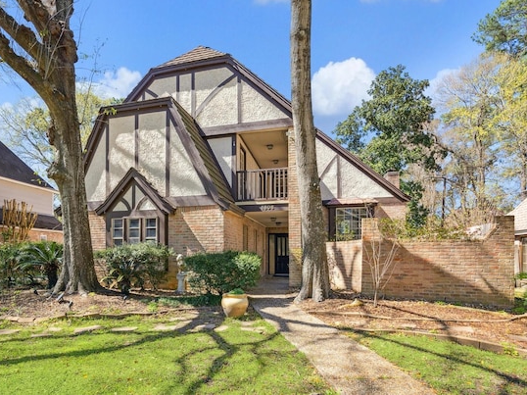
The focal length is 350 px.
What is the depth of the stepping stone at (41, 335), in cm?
589.8
